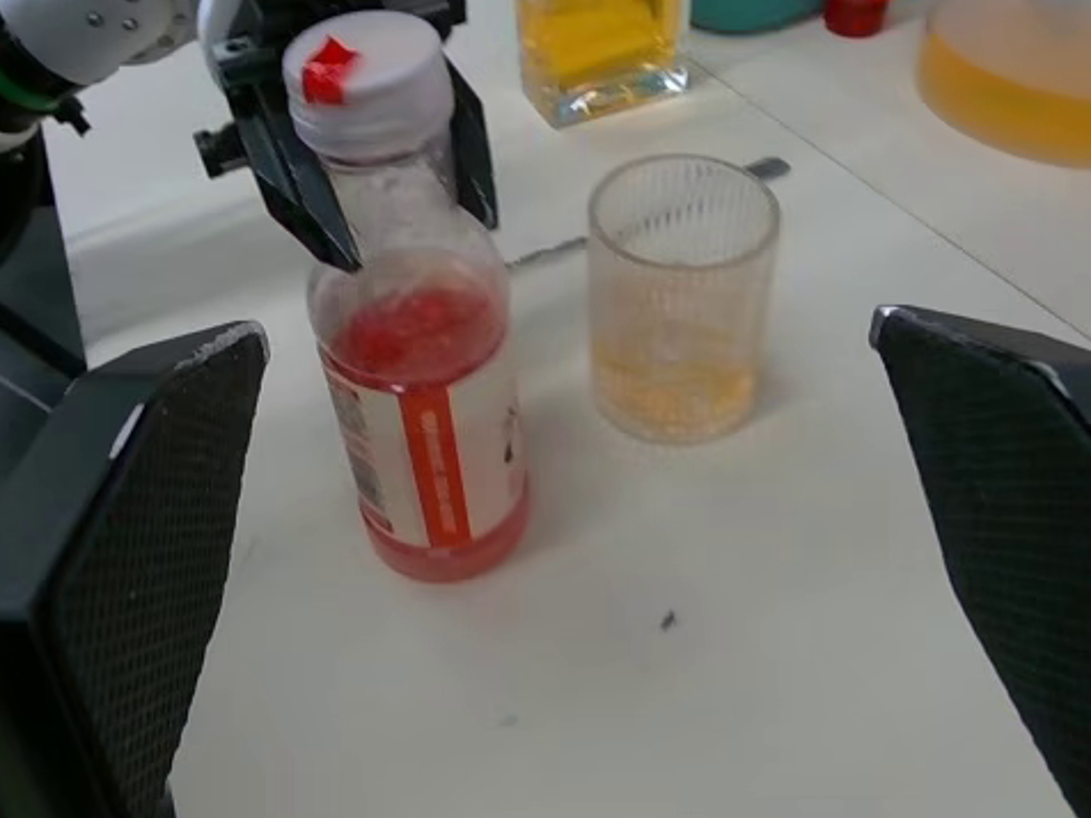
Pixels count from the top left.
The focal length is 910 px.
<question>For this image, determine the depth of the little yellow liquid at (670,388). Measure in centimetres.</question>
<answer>34.2 cm</answer>
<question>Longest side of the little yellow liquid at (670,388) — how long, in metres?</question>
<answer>0.063 m</answer>
